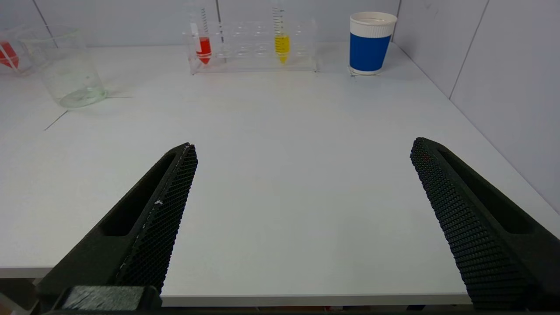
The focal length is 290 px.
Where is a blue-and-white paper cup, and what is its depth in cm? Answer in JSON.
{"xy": [372, 24], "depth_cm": 44.9}
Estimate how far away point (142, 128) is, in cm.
39.3
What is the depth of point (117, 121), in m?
0.41
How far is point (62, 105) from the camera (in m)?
0.44
